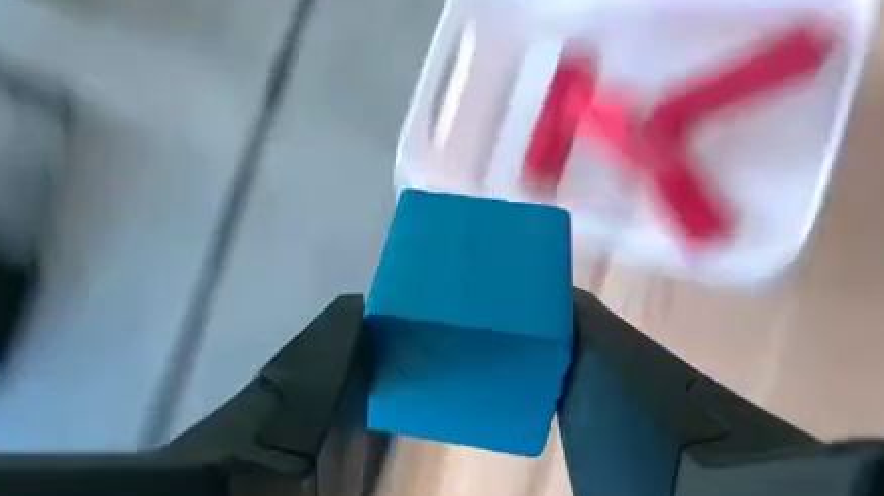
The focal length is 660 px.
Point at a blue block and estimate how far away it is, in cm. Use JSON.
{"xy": [469, 311], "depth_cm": 9.1}
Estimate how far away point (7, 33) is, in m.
2.737
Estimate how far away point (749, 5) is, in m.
0.298
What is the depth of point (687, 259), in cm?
32.8
